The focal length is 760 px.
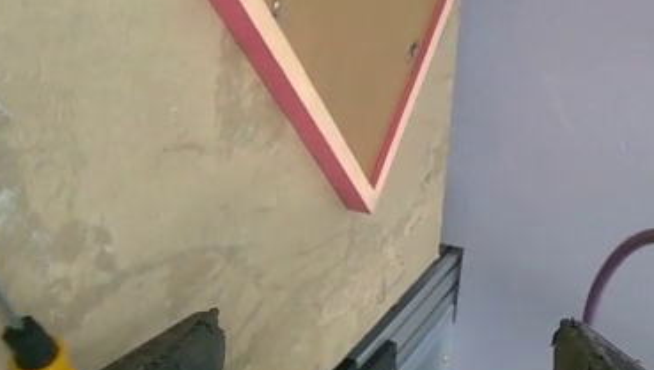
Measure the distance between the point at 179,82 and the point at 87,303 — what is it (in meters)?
0.11

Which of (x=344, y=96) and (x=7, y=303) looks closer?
(x=7, y=303)

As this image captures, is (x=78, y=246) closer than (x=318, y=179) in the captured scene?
Yes

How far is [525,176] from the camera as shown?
824mm

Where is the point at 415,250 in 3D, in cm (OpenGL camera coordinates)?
(8.9, -6.5, -74.7)

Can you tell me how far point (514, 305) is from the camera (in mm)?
875

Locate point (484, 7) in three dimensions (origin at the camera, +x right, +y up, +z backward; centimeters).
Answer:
(16.8, 18.7, -79.4)

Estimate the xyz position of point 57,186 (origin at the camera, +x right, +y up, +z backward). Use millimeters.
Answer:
(-108, -1, -326)

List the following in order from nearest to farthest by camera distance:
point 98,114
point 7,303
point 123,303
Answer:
point 7,303 → point 98,114 → point 123,303

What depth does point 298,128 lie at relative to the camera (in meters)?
0.49

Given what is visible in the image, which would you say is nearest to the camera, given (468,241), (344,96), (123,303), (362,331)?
(123,303)

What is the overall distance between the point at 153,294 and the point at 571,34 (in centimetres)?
53.6

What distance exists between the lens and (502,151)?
828 millimetres

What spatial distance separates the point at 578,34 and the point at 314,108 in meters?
0.40

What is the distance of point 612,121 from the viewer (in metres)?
0.76

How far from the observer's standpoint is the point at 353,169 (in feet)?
1.75

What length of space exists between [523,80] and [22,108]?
0.59m

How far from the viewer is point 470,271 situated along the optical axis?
0.89 meters

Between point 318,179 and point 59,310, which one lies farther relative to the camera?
point 318,179

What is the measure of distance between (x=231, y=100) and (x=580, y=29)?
466mm

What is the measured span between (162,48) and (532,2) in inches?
20.04

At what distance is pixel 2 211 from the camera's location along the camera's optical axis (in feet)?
1.00

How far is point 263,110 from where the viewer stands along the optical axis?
454 mm
